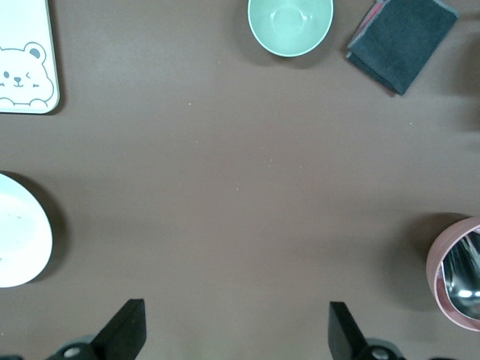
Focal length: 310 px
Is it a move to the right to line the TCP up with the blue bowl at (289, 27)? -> Yes.
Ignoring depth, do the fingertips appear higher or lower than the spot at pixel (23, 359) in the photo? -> Higher.
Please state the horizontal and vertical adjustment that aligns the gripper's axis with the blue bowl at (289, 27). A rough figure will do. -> Right by 2 inches, up by 11 inches.
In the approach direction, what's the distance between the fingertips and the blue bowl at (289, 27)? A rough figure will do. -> 13 inches.
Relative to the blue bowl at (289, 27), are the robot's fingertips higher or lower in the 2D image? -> Lower.
